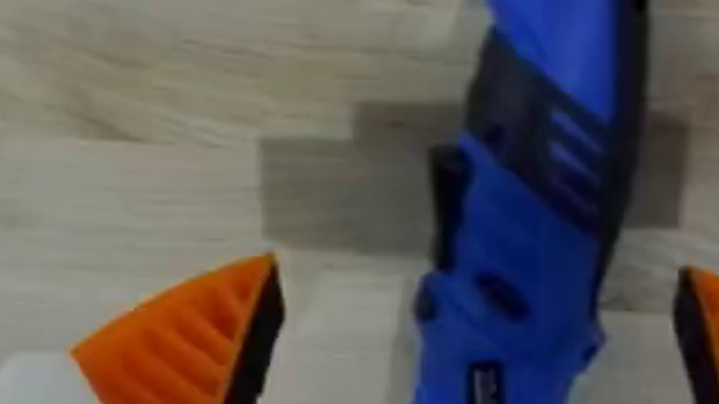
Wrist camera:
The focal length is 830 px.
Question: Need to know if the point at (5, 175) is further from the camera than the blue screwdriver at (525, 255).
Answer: Yes

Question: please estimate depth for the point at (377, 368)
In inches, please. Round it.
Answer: I'd say 11 inches.

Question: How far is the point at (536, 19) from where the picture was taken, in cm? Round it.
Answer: 20 centimetres or so.

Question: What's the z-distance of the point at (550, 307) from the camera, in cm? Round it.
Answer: 22 centimetres, roughly.

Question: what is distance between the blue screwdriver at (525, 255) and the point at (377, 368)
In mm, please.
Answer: It's about 84 millimetres.

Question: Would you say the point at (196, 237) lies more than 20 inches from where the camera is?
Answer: No

